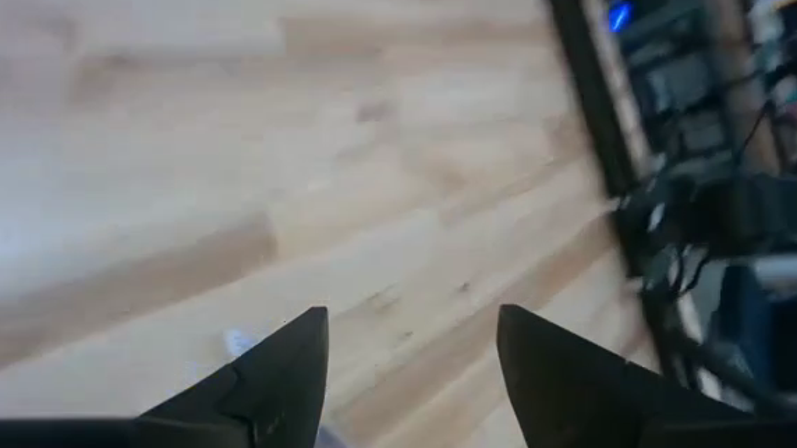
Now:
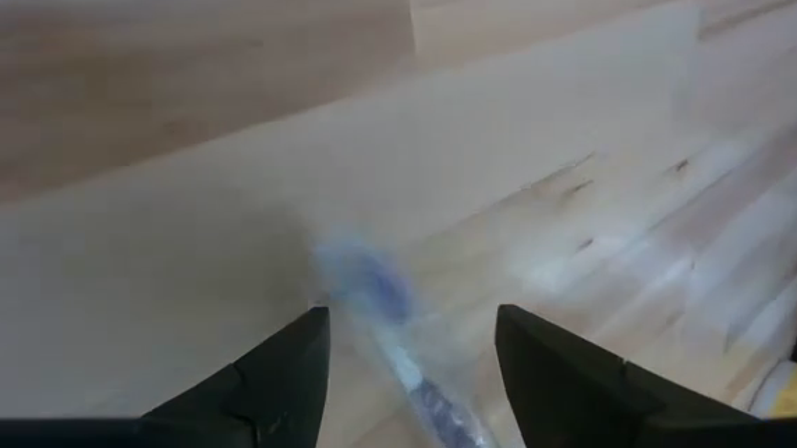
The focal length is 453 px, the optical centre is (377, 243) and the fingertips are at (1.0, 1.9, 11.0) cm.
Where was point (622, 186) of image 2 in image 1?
[421, 301]
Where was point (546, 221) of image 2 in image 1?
[373, 323]
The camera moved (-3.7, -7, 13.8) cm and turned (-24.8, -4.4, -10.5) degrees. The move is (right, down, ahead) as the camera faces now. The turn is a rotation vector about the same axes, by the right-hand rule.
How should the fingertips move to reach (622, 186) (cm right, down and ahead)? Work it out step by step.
In image 1: (421, 301)
Lens distortion: small
Without the rotation = (421, 301) rotated by (24.8, 4.4, 10.5) degrees = (466, 112)
Shift in x = 466 - 622 = -156 px
Pixels from centre = 466 - 377 = 89 px
Depth = (focal length × move right - pixels from centre × move ahead) / shift = (453 × (-3.7) - 89 × 13.8) / (-156) = (-1676.1 - 1228.2) / (-156) = -2904.3 / (-156) = 18.6 cm
Right of the camera = (x - centre x) × depth / focal length = (622 - 377) × 18.6 / 453 = 10.1 cm
Down from the camera = (y - centre y) × depth / focal length = (186 - 243) × 18.6 / 453 = -2.3 cm
Offset = (right, down, depth) - fingertips = (10.1, -2.3, 18.6) - (1.0, 1.9, 11.0) = (9.1, -4.2, 7.6) cm
Between the fingers? no
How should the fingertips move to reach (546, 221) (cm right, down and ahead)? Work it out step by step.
In image 1: (373, 323)
Lens distortion: small
Without the rotation = (373, 323) rotated by (24.8, 4.4, 10.5) degrees = (412, 126)
Shift in x = 412 - 546 = -134 px
Pixels from centre = 412 - 377 = 35 px
Depth = (focal length × move right - pixels from centre × move ahead) / shift = (453 × (-3.7) - 35 × 13.8) / (-134) = (-1676.1 - 483) / (-134) = -2159.1 / (-134) = 16.1 cm
Right of the camera = (x - centre x) × depth / focal length = (546 - 377) × 16.1 / 453 = 6.0 cm
Down from the camera = (y - centre y) × depth / focal length = (221 - 243) × 16.1 / 453 = -0.8 cm
Offset = (right, down, depth) - fingertips = (6.0, -0.8, 16.1) - (1.0, 1.9, 11.0) = (5.0, -2.7, 5.1) cm
Between the fingers? no
